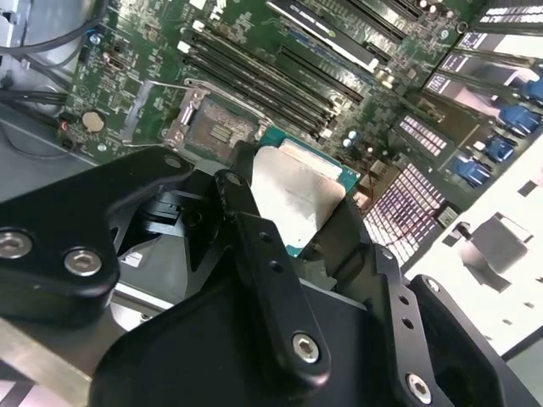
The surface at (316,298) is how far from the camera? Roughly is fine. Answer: about 9 cm
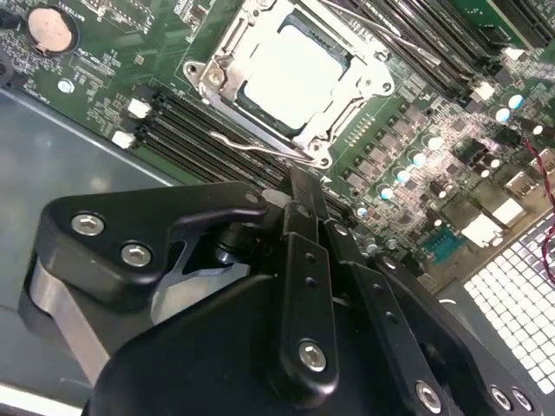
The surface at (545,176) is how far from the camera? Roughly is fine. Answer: about 19 cm
